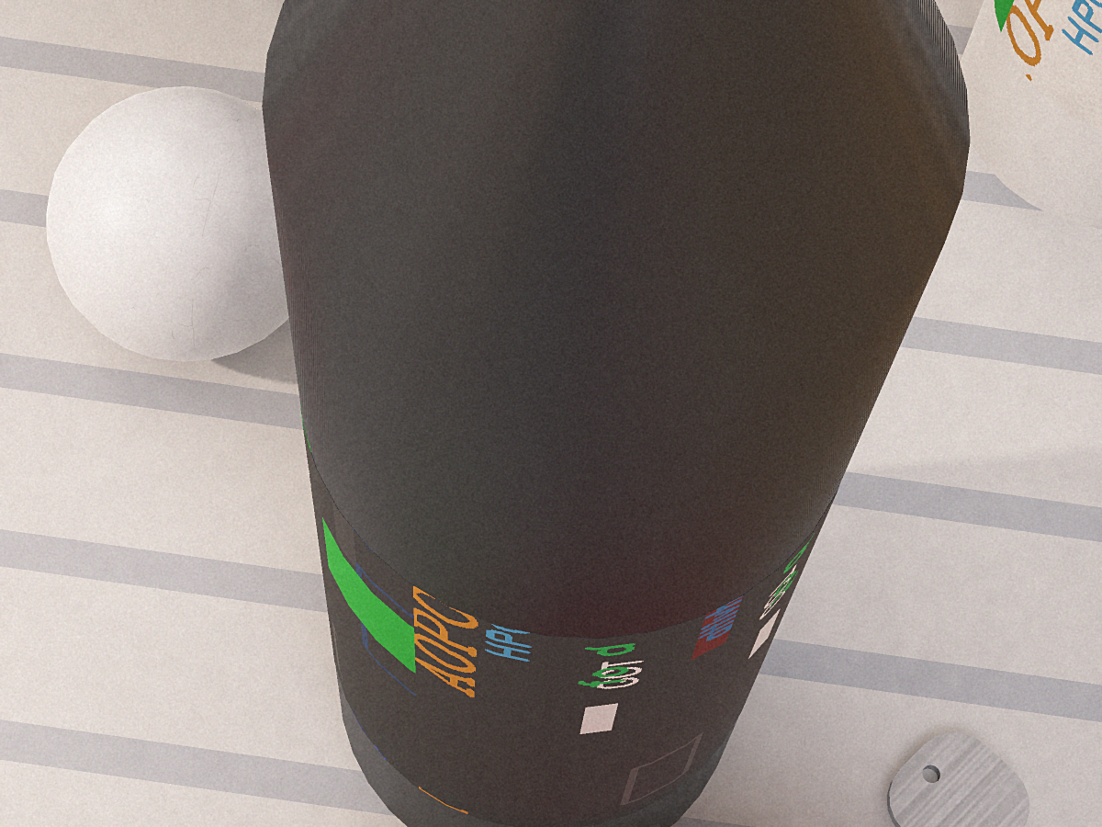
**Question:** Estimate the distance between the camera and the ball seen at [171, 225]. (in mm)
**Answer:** 455mm

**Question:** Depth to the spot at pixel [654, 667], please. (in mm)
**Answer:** 337mm

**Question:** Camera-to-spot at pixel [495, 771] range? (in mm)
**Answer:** 389mm

